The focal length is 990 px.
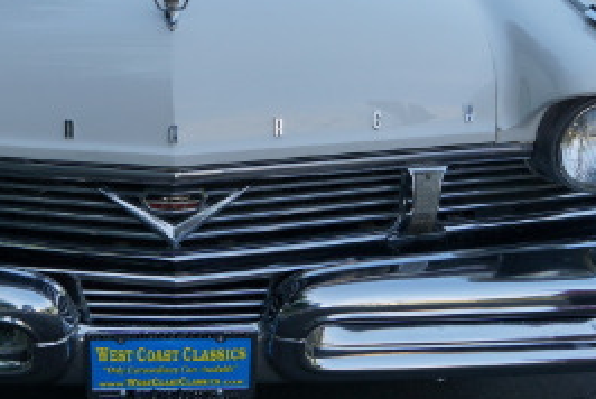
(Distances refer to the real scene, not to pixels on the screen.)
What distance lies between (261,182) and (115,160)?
0.32 metres

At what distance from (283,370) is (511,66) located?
0.85 m

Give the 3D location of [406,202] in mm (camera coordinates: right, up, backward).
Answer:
(235, -5, -2242)

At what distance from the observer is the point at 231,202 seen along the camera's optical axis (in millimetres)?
2131

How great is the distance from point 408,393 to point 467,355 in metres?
0.62

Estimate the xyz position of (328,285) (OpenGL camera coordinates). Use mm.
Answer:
(60, -179, -2139)

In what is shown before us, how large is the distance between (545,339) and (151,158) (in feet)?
3.10

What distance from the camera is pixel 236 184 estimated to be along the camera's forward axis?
6.98 ft

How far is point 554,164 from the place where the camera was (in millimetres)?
2265

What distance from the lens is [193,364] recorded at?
2142mm

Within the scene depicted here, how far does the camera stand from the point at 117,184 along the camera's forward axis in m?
2.10

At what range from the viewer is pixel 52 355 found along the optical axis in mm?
2088

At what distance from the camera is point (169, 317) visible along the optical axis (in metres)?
2.16

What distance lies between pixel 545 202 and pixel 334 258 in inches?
20.6

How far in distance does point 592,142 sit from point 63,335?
123cm

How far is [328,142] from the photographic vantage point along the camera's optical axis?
2.10 metres

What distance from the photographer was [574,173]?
2.29 m

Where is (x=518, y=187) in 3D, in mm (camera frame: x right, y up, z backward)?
(496, 32, -2340)
